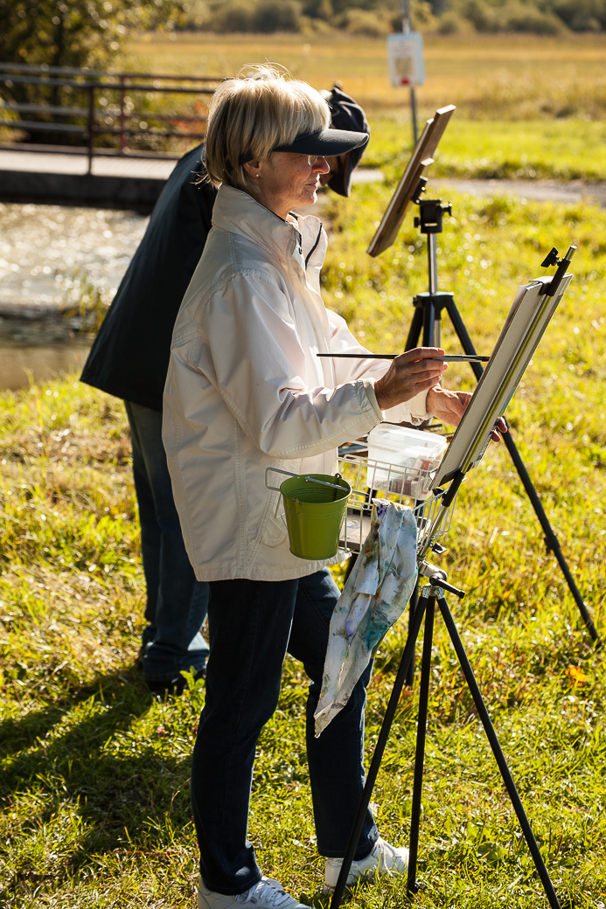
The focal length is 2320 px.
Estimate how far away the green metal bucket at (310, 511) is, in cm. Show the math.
Edges: (318, 474), (318, 560)
Actual size ≈ 15.6 cm
Apparent size = 560 − 474 = 86 px
Distance from the camera = focal length × actual size ÷ apparent size = 2320 × 15.6 ÷ 86 = 420.8 cm
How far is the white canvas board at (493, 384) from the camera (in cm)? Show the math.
Edges: (548, 277), (445, 482)
Actual size ≈ 41.2 cm
Apparent size = √((548 − 445)² + (482 − 277)²) = 229 px
Distance from the camera = focal length × actual size ÷ apparent size = 2320 × 41.2 ÷ 229 = 417.4 cm
